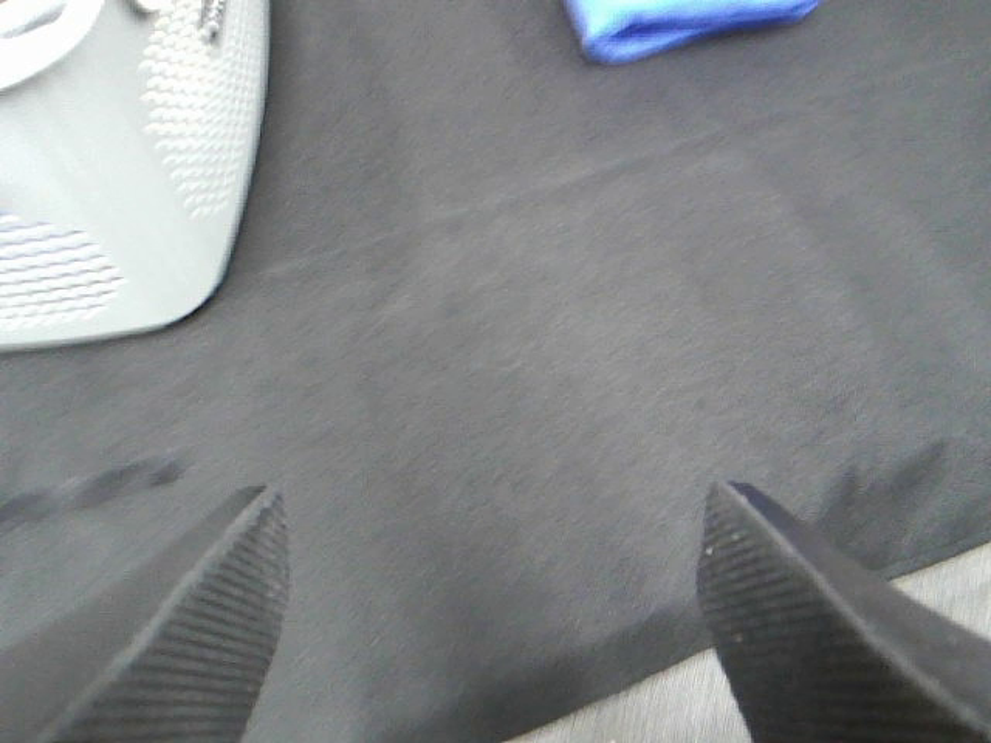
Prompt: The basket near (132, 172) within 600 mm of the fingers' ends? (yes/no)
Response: Yes.

